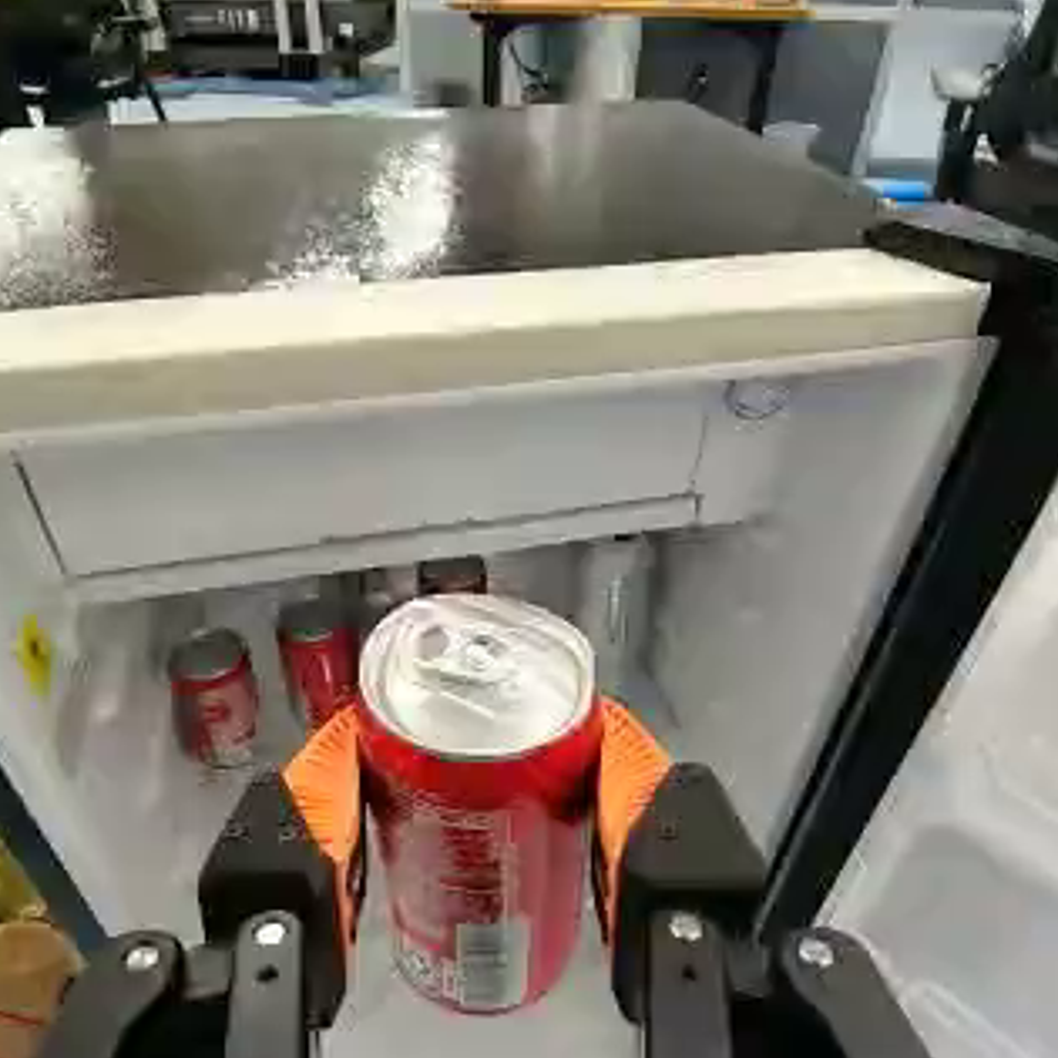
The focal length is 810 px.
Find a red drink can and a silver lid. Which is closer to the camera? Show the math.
Red drink can: at (317, 639), depth ≈ 59.0 cm
Silver lid: at (475, 676), depth ≈ 17.6 cm
Comparison: 17.6 < 59.0
Answer: silver lid
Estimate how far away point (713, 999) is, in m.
0.116
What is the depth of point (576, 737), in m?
0.171
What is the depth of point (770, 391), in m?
0.410
